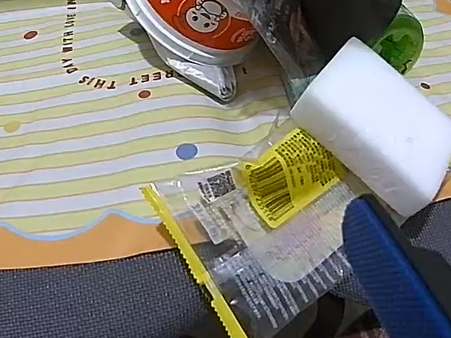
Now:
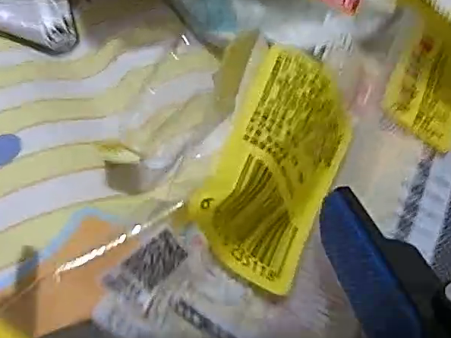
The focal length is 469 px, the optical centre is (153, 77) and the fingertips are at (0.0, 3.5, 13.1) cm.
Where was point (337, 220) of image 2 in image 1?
[364, 227]
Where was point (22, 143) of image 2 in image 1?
[198, 150]
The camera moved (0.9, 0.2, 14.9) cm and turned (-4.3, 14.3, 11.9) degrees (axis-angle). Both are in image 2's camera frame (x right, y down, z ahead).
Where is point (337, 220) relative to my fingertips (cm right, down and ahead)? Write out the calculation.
In image 1: (364, 227)
Lens distortion: too large to triangulate
Depth ≈ 10.3 cm
Right of the camera ≈ 4.4 cm
Down from the camera ≈ 3.4 cm
From the fingertips = (right, down, depth) - fingertips = (4.4, 3.4, 10.3) - (0.0, 3.5, 13.1) = (4.4, -0.1, -2.8) cm
Would closing now pinch that exact spot? maybe
